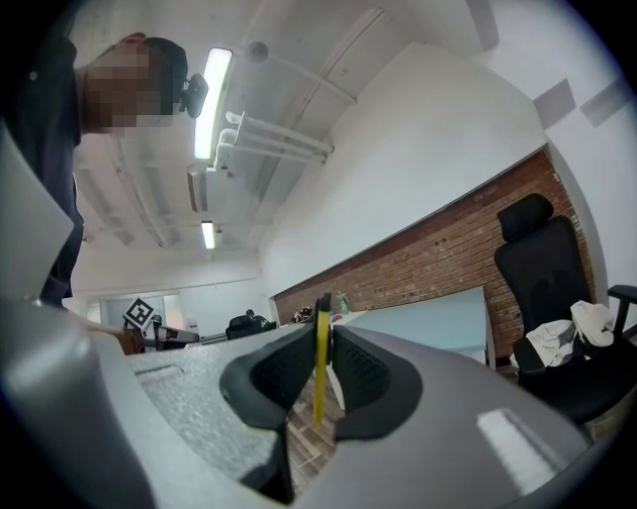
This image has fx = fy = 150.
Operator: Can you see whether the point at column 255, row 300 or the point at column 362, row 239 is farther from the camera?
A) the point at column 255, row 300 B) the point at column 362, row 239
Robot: A) the point at column 255, row 300
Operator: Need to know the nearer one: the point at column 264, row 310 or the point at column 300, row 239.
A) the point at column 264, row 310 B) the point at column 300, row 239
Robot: B) the point at column 300, row 239
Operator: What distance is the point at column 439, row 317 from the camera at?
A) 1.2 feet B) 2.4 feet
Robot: B) 2.4 feet
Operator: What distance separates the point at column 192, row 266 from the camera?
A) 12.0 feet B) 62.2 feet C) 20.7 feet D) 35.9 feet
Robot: A) 12.0 feet
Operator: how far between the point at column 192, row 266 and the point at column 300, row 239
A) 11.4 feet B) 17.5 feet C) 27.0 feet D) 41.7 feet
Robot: A) 11.4 feet
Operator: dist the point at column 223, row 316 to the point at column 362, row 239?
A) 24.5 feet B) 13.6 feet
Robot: B) 13.6 feet
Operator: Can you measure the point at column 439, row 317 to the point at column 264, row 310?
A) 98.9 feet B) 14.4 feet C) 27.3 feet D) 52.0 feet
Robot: B) 14.4 feet
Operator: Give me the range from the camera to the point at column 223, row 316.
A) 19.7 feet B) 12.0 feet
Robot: B) 12.0 feet
